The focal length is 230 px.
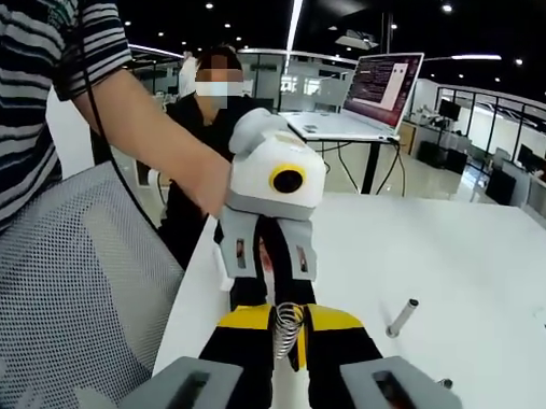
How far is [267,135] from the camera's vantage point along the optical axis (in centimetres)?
17.6

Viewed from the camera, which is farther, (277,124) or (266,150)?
(277,124)

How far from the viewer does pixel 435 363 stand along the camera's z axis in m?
0.16

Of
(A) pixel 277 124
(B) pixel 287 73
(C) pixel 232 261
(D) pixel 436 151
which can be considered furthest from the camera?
(B) pixel 287 73

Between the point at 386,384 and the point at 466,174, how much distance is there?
5351 millimetres

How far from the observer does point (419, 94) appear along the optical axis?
13.993 ft

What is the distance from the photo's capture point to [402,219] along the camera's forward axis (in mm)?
486

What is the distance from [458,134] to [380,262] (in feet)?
17.79

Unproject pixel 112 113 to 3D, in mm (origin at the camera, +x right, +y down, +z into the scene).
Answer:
(-199, -114, 215)

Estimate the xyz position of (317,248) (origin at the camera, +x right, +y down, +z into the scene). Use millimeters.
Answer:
(73, 72, 371)

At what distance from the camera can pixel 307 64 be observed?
4.68 m

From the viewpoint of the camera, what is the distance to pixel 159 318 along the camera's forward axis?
0.22m

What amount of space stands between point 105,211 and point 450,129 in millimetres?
5581

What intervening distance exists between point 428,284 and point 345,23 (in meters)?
5.07

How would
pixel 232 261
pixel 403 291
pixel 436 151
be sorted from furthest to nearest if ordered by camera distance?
pixel 436 151, pixel 403 291, pixel 232 261

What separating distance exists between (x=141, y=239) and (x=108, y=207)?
0.194 feet

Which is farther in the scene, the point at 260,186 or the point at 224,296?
the point at 224,296

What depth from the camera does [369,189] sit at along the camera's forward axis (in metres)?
0.85

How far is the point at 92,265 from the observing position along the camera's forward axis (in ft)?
0.53

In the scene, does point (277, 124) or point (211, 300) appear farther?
point (211, 300)

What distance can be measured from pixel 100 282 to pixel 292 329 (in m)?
0.18

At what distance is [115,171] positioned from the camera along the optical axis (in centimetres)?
22.2

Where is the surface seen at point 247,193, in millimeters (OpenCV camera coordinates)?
(-20, -9, 178)
